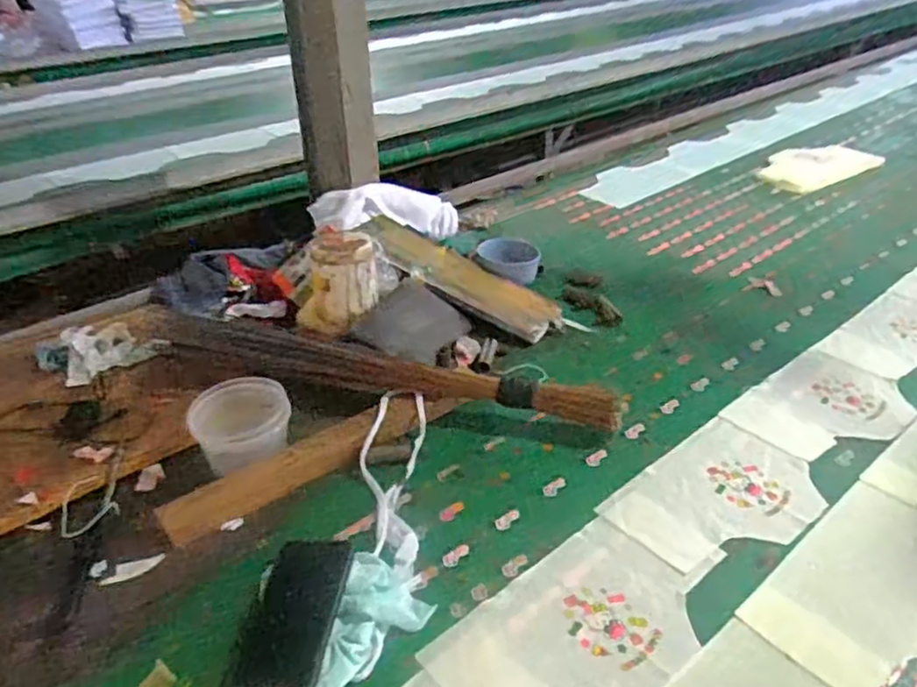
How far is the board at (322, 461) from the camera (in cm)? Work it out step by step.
Edges: (165, 534), (449, 399)
True size ≈ 38.1 cm
Size in the image = √((449 - 165)² + (534 - 399)²) = 314 px
Focal length ≈ 690 px
Depth = focal length × true size / size in the image = 690 × 38.1 / 314 = 83.7 cm
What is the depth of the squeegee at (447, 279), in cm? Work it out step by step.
Edges: (358, 228), (550, 328)
True size ≈ 36.4 cm
Size in the image = √((550 - 358)² + (328 - 228)²) = 216 px
Depth = focal length × true size / size in the image = 690 × 36.4 / 216 = 116.3 cm
